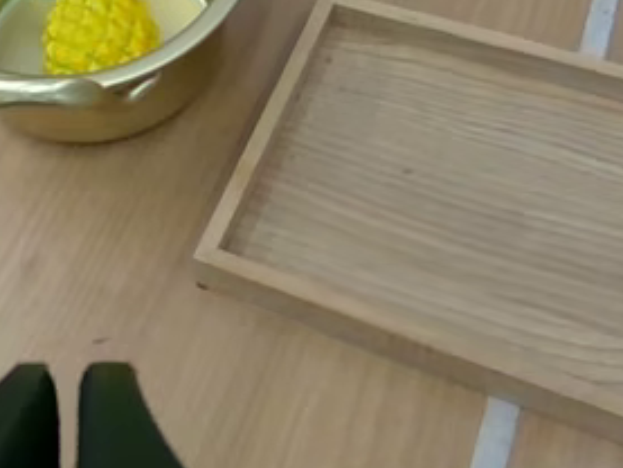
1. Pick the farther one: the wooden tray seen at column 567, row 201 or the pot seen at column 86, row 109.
The wooden tray.
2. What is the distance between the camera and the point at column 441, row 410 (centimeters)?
~36.1 cm.
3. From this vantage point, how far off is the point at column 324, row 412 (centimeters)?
~35.9 cm.
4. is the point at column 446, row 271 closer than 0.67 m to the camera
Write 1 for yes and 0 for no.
1
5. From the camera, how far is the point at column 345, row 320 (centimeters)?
~36.0 cm.
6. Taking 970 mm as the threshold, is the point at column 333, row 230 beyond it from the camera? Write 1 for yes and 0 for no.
0
